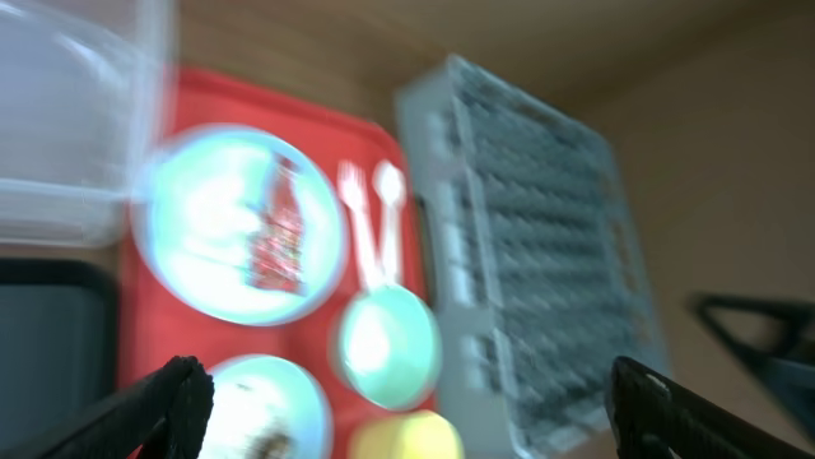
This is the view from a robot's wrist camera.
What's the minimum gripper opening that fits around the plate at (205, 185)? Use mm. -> I'd put it at 188 millimetres.
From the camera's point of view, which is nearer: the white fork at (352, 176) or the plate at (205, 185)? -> The plate is closest.
